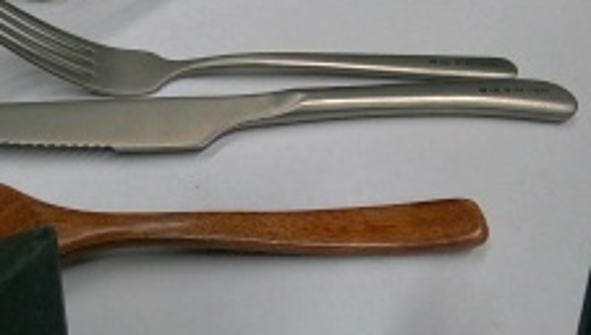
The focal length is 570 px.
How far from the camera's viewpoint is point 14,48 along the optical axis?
16.9 centimetres

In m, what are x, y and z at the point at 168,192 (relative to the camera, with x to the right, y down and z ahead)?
(-0.035, 0.007, 0.157)

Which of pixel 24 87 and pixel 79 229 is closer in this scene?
pixel 79 229

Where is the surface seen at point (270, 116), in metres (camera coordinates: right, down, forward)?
(-0.008, -0.016, 0.180)

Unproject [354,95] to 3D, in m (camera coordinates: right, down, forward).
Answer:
(0.019, -0.024, 0.192)

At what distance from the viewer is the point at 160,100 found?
17.7cm

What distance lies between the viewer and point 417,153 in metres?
0.185

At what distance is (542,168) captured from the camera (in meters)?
0.191

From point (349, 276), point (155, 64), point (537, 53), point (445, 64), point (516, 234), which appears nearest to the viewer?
point (349, 276)

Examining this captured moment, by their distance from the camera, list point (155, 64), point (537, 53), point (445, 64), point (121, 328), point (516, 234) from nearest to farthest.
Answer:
point (121, 328) → point (516, 234) → point (155, 64) → point (445, 64) → point (537, 53)

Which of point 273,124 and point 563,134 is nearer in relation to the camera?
point 273,124

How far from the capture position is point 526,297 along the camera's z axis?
153 mm

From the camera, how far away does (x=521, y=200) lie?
0.179 m

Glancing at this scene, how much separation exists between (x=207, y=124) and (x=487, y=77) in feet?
0.360

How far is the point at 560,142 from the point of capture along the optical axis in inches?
7.95

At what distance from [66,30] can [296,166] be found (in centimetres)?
9.7

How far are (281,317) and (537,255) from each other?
7.9 cm

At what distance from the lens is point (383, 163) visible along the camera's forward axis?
17.9cm

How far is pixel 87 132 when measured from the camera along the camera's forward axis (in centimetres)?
16.2

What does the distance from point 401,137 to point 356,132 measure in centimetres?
1.5

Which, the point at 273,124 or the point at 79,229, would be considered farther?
the point at 273,124

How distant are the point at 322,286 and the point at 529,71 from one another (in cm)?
13.7
